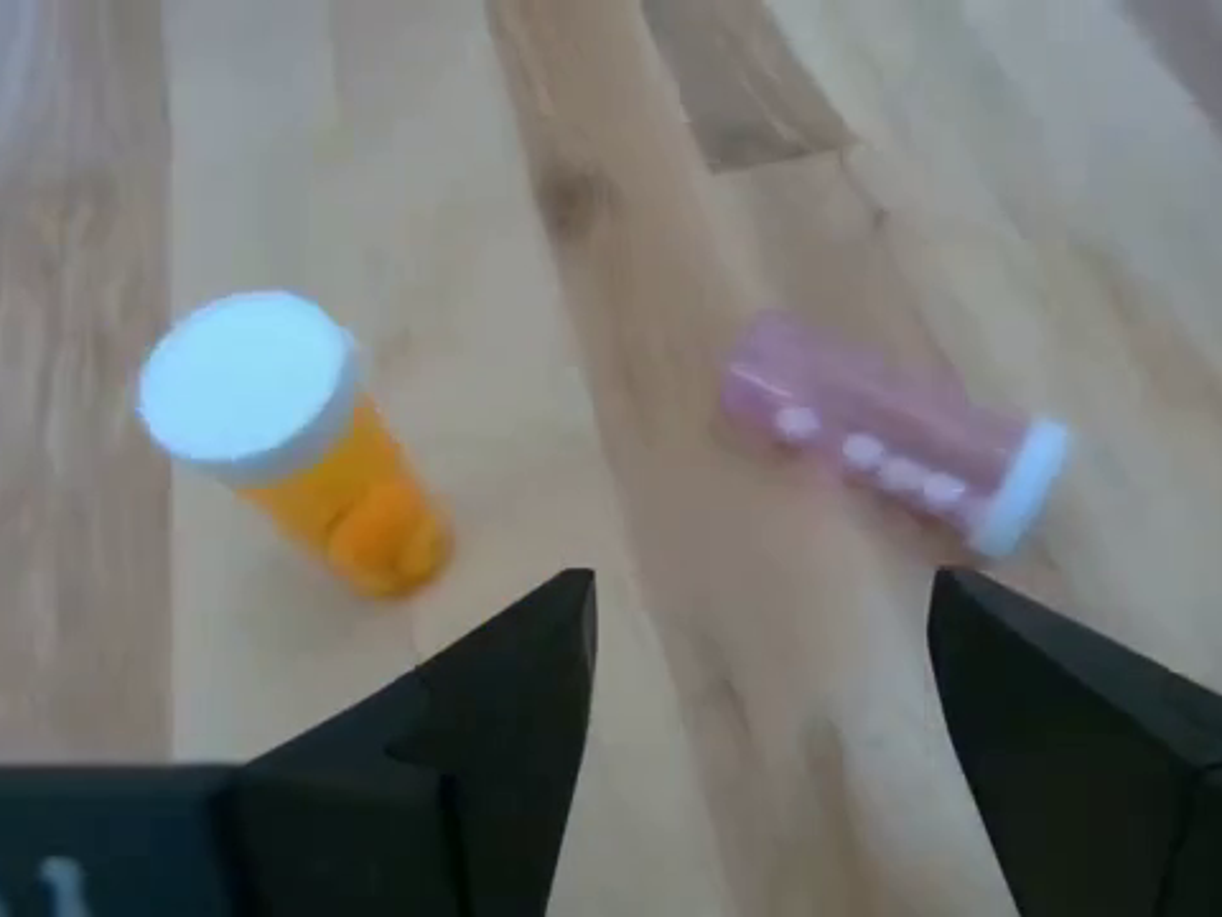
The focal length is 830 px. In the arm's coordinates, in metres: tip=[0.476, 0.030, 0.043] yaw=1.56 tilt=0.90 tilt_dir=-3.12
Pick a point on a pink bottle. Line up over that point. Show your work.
Pink bottle: pixel (966, 459)
Spot straight below the gripper: (759, 696)
Error right in the picture ≈ 0.043 m
Error up in the picture ≈ 0.047 m
Picture right, in the arm's axes = (cos(yaw), sin(yaw)) = (cos(1.56), sin(1.56)) = (0.011, 1.000)
Picture up, in the arm's axes = (-sin(yaw), cos(yaw)) = (-1.000, 0.011)
Move = error right · picture right + error up · picture up = 0.043 · (0.011, 1.000) + 0.047 · (-1.000, 0.011) = (-0.047, 0.044) m
Target = tip + move = (0.476, 0.030) + (-0.047, 0.044) = (0.429, 0.074) m
Length of the move = √((-0.047)² + 0.044²) = 0.064 m
Lined up before the move (within 0.02 m)? 0.064 ≥ 0.02, so no
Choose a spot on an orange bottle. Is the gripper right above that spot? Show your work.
Orange bottle: pixel (258, 411)
Spot straight below the gripper: (759, 696)
Error right in the picture ≈ -0.064 m
Error up in the picture ≈ 0.018 m
Picture right, in the arm's axes = (cos(yaw), sin(yaw)) = (cos(1.56), sin(1.56)) = (0.011, 1.000)
Picture up, in the arm's axes = (-sin(yaw), cos(yaw)) = (-1.000, 0.011)
Move = error right · picture right + error up · picture up = -0.064 · (0.011, 1.000) + 0.018 · (-1.000, 0.011) = (-0.019, -0.064) m
Target = tip + move = (0.476, 0.030) + (-0.019, -0.064) = (0.457, -0.034) m
Length of the move = √((-0.019)² + (-0.064)²) = 0.067 m
Lined up (within 0.02 m)? 0.067 ≥ 0.02, so no
